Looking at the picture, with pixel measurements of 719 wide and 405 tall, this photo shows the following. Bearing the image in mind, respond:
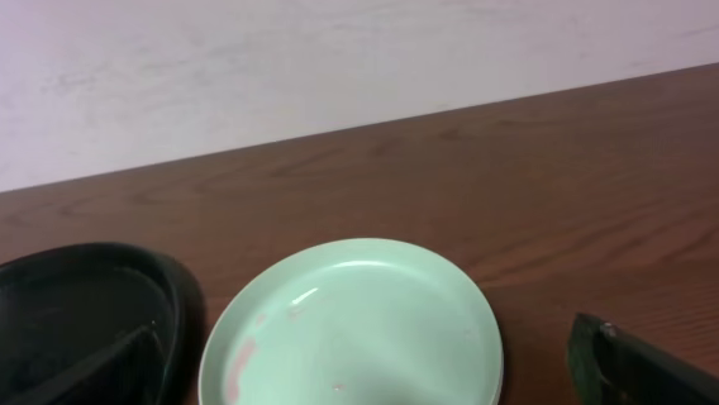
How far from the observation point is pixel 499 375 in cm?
21.8

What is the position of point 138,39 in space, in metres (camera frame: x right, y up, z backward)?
(-0.290, 0.214, -0.533)

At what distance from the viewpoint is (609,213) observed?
1.143ft

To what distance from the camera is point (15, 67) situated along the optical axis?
54.8 cm

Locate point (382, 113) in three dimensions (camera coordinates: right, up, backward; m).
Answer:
(0.034, 0.128, -0.593)

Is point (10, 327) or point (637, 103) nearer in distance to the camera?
point (10, 327)

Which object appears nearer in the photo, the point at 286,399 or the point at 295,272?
the point at 286,399

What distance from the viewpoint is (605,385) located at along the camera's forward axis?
83mm

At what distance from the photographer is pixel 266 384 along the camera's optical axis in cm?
25.9

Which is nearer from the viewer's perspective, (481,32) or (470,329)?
(470,329)

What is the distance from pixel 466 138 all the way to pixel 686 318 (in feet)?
0.997

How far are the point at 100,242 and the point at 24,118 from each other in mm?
320

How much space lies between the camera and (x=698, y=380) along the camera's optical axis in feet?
0.222

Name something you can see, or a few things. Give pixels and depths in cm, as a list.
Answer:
- top plate [357,341]: 27.4 cm

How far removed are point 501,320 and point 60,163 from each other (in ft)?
2.224

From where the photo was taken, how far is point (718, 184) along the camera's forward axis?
35.4cm

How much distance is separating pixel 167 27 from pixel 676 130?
60.9cm

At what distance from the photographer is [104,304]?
0.364 metres
